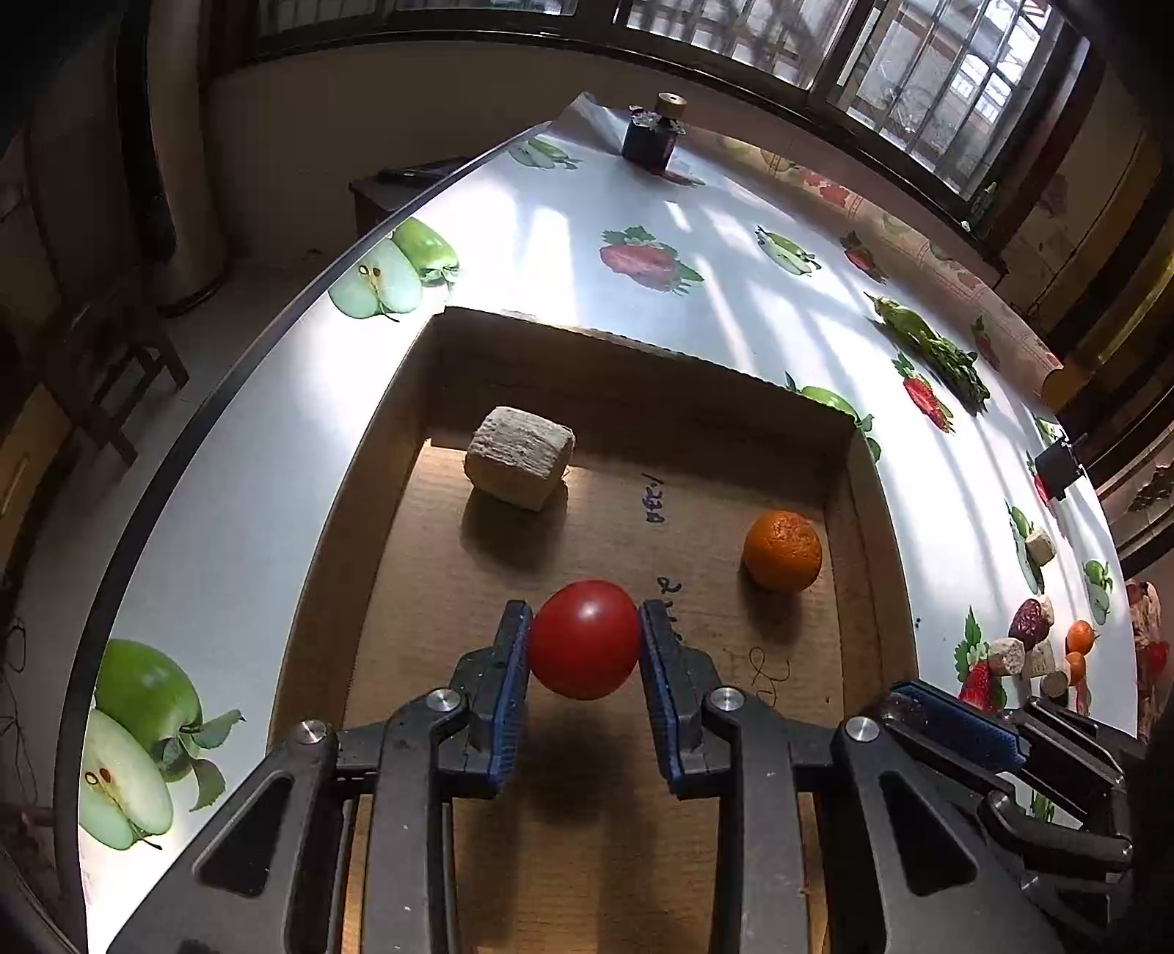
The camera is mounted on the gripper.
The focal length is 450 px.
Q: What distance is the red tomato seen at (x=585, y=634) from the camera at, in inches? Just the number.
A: 4.0
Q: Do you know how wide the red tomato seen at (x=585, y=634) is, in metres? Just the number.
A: 0.027
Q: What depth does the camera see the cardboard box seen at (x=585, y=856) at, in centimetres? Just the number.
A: 10.9
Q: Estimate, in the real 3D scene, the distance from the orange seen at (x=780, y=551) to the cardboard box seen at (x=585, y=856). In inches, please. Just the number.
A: 5.0
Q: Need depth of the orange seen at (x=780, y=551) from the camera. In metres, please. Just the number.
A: 0.155
